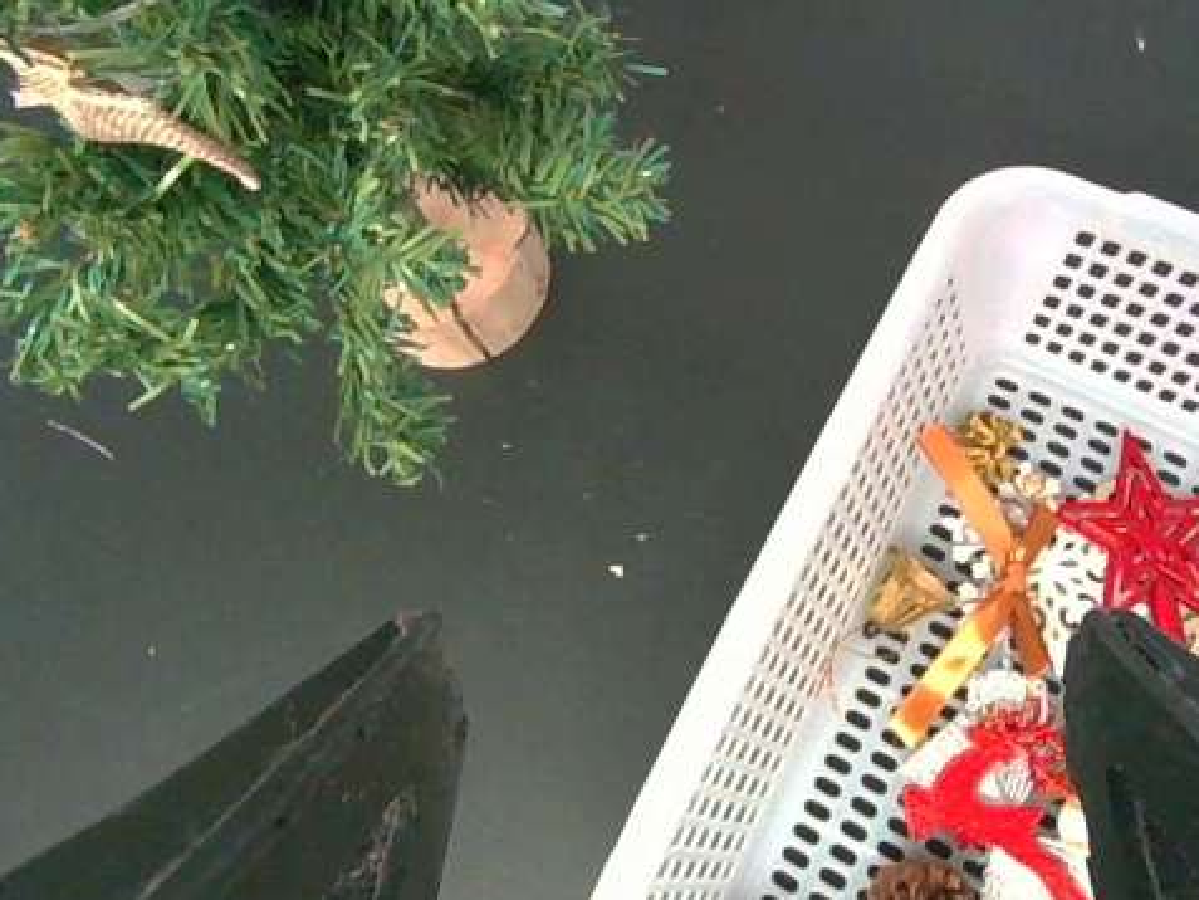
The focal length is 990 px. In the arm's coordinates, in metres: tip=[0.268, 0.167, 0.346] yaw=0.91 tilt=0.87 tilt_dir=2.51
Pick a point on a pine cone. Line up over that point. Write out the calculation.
Pine cone: at (921, 886)
Going straight down, the gripper lands at: (785, 735)
Error right in the picture ≈ 0.046 m
Error up in the picture ≈ -0.049 m
Picture right, in the arm's axes = (cos(yaw), sin(yaw)) = (cos(0.91), sin(0.91)) = (0.614, 0.790)
Picture up, in the arm's axes = (-sin(yaw), cos(yaw)) = (-0.790, 0.614)
Move = error right * picture right + error up * picture up = 0.046 * (0.614, 0.790) + (-0.049) * (-0.790, 0.614) = (0.067, 0.006) m
Goal = tip + move = (0.268, 0.167) + (0.067, 0.006) = (0.335, 0.173) m
Length of the move = sqrt(0.067^2 + 0.006^2) = 0.067 m
Already lined up (within 0.02 m)? 0.067 >= 0.02, so no
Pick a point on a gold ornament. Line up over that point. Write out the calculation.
Gold ornament: at (986, 433)
Going straight down, the gripper lands at: (785, 735)
Error right in the picture ≈ 0.090 m
Error up in the picture ≈ 0.125 m
Picture right, in the arm's axes = (cos(yaw), sin(yaw)) = (cos(0.91), sin(0.91)) = (0.614, 0.790)
Picture up, in the arm's axes = (-sin(yaw), cos(yaw)) = (-0.790, 0.614)
Move = error right * picture right + error up * picture up = 0.090 * (0.614, 0.790) + 0.125 * (-0.790, 0.614) = (-0.043, 0.148) m
Goal = tip + move = (0.268, 0.167) + (-0.043, 0.148) = (0.225, 0.315) m
Length of the move = sqrt((-0.043)^2 + 0.148^2) = 0.154 m
Already lined up (within 0.02 m)? 0.154 >= 0.02, so no
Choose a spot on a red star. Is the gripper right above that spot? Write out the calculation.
Red star: at (1155, 534)
Going straight down, the gripper lands at: (785, 735)
Error right in the picture ≈ 0.156 m
Error up in the picture ≈ 0.078 m
Picture right, in the arm's axes = (cos(yaw), sin(yaw)) = (cos(0.91), sin(0.91)) = (0.614, 0.790)
Picture up, in the arm's axes = (-sin(yaw), cos(yaw)) = (-0.790, 0.614)
Move = error right * picture right + error up * picture up = 0.156 * (0.614, 0.790) + 0.078 * (-0.790, 0.614) = (0.034, 0.171) m
Goal = tip + move = (0.268, 0.167) + (0.034, 0.171) = (0.302, 0.338) m
Length of the move = sqrt(0.034^2 + 0.171^2) = 0.174 m
Lined up (within 0.02 m)? 0.174 >= 0.02, so no
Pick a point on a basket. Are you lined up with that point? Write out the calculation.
Basket: at (1092, 312)
Going straight down, the gripper lands at: (785, 735)
Error right in the picture ≈ 0.131 m
Error up in the picture ≈ 0.164 m
Picture right, in the arm's axes = (cos(yaw), sin(yaw)) = (cos(0.91), sin(0.91)) = (0.614, 0.790)
Picture up, in the arm's axes = (-sin(yaw), cos(yaw)) = (-0.790, 0.614)
Move = error right * picture right + error up * picture up = 0.131 * (0.614, 0.790) + 0.164 * (-0.790, 0.614) = (-0.049, 0.204) m
Goal = tip + move = (0.268, 0.167) + (-0.049, 0.204) = (0.219, 0.371) m
Length of the move = sqrt((-0.049)^2 + 0.204^2) = 0.210 m
Lined up (within 0.02 m)? 0.210 >= 0.02, so no
